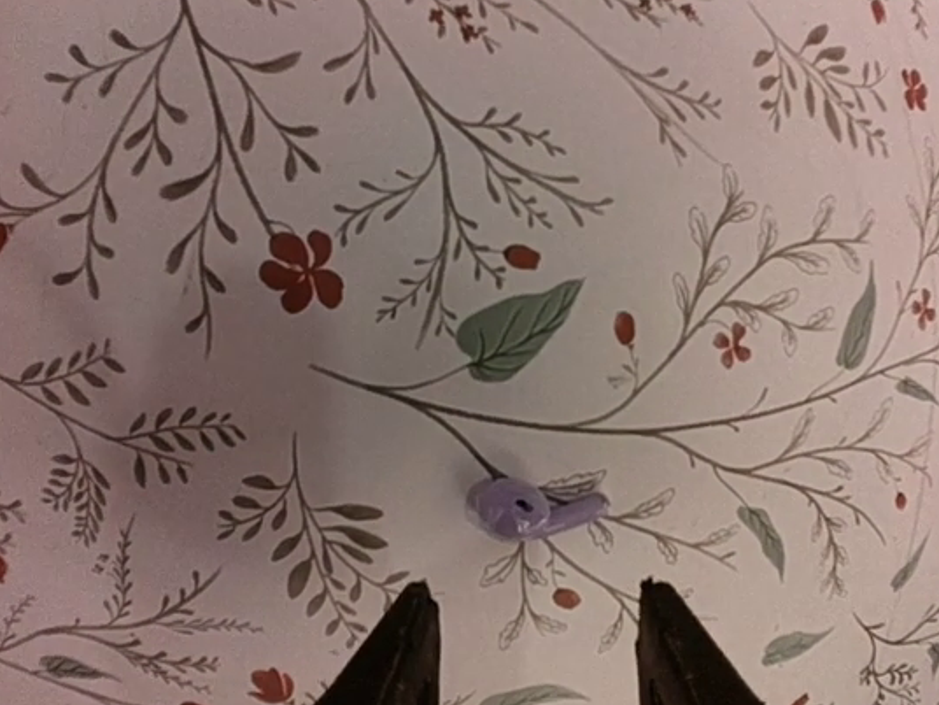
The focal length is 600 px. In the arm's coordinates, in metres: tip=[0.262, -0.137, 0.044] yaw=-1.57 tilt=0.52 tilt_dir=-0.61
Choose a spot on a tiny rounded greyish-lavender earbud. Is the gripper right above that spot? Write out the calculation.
Tiny rounded greyish-lavender earbud: at (510, 507)
Going straight down, the gripper lands at: (483, 521)
Error right in the picture ≈ 0.007 m
Error up in the picture ≈ 0.003 m
Picture right, in the arm's axes = (cos(yaw), sin(yaw)) = (cos(-1.57), sin(-1.57)) = (0.001, -1.000)
Picture up, in the arm's axes = (-sin(yaw), cos(yaw)) = (1.000, 0.001)
Move = error right · picture right + error up · picture up = 0.007 · (0.001, -1.000) + 0.003 · (1.000, 0.001) = (0.003, -0.007) m
Goal = tip + move = (0.262, -0.137) + (0.003, -0.007) = (0.265, -0.144) m
Length of the move = √(0.003² + (-0.007)²) = 0.008 m
Lined up (within 0.02 m)? 0.008 < 0.02, so yes
